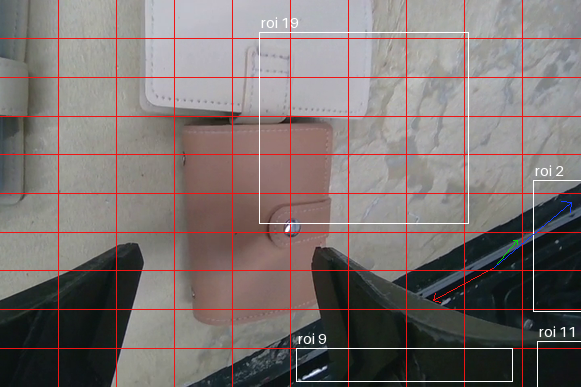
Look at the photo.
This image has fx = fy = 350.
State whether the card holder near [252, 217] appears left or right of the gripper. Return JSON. {"value": "right"}
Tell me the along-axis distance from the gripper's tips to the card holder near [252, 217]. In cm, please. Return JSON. {"value_cm": 2.7}
